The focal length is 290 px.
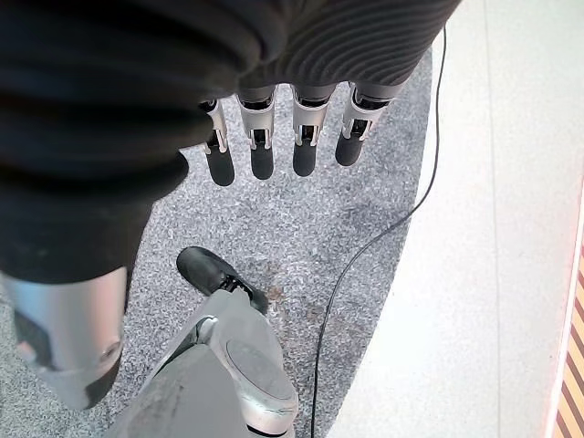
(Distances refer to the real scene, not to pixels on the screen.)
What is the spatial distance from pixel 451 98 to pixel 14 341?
1064 mm

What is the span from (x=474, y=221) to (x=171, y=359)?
69.6cm

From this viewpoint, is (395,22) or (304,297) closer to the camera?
(395,22)

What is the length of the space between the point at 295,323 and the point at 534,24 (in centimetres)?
107.4

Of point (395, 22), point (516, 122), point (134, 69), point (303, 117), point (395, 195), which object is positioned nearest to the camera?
point (134, 69)

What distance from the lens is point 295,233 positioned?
0.599 meters

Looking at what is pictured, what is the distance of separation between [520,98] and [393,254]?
0.568 meters

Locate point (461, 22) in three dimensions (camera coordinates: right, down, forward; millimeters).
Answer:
(489, -578, 772)

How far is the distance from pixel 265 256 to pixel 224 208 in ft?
0.432

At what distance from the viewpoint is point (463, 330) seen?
605 mm

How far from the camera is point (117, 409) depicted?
19.62 inches

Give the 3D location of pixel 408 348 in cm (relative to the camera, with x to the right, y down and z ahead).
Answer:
(25.8, 22.9, 58.3)

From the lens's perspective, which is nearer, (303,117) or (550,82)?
(303,117)

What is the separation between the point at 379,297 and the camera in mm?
594

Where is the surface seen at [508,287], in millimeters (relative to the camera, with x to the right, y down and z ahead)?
(503, 117, 636)

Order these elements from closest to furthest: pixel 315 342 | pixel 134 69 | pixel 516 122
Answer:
pixel 134 69, pixel 315 342, pixel 516 122

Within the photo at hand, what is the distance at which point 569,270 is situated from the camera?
2.173ft

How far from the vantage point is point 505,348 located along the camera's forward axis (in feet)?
1.997

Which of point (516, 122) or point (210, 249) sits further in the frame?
point (516, 122)

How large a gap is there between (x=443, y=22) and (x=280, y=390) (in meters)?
0.250

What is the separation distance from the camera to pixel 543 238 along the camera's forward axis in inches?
26.42

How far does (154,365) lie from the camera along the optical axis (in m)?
0.521

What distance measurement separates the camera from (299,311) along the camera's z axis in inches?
22.37
